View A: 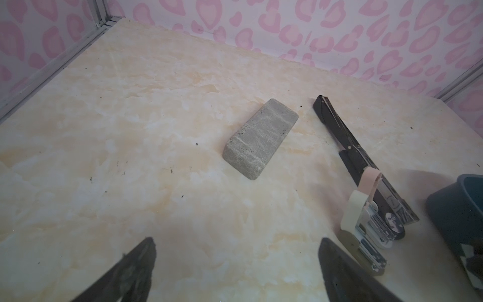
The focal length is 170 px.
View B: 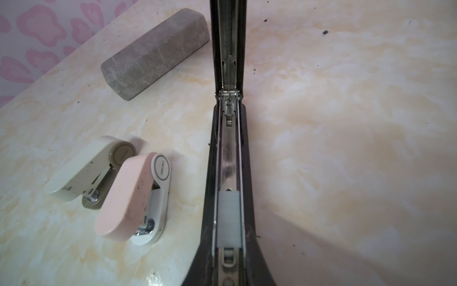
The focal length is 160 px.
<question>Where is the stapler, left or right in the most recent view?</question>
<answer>left</answer>
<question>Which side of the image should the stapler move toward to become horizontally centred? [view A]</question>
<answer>left</answer>
